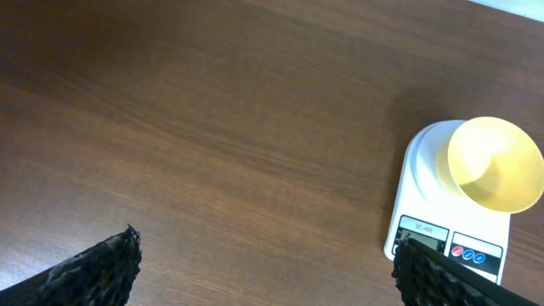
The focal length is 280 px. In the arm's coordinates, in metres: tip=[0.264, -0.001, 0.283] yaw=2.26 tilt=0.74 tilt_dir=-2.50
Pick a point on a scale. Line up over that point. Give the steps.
Scale: at (461, 229)
Spot straight below the gripper: (262, 237)
Error right in the image ≈ 0.269 m
Error up in the image ≈ 0.013 m
Image right, in the arm's axes = (cos(yaw), sin(yaw)) = (cos(2.26), sin(2.26)) = (-0.636, 0.772)
Image up, in the arm's axes = (-sin(yaw), cos(yaw)) = (-0.772, -0.636)
Move = error right * image right + error up * image up = 0.269 * (-0.636, 0.772) + 0.013 * (-0.772, -0.636) = (-0.181, 0.199) m
New position = tip + move = (0.264, -0.001) + (-0.181, 0.199) = (0.083, 0.198) m
Length of the move = sqrt((-0.181)^2 + 0.199^2) = 0.269 m
Lined up before moving (within 0.02 m)? 0.269 >= 0.02, so no
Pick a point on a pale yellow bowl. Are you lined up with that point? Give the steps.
Pale yellow bowl: at (490, 161)
Spot straight below the gripper: (262, 237)
Error right in the image ≈ 0.309 m
Error up in the image ≈ 0.102 m
Image right, in the arm's axes = (cos(yaw), sin(yaw)) = (cos(2.26), sin(2.26)) = (-0.636, 0.772)
Image up, in the arm's axes = (-sin(yaw), cos(yaw)) = (-0.772, -0.636)
Move = error right * image right + error up * image up = 0.309 * (-0.636, 0.772) + 0.102 * (-0.772, -0.636) = (-0.275, 0.174) m
New position = tip + move = (0.264, -0.001) + (-0.275, 0.174) = (-0.011, 0.173) m
Length of the move = sqrt((-0.275)^2 + 0.174^2) = 0.325 m
Lined up (within 0.02 m)? 0.325 >= 0.02, so no
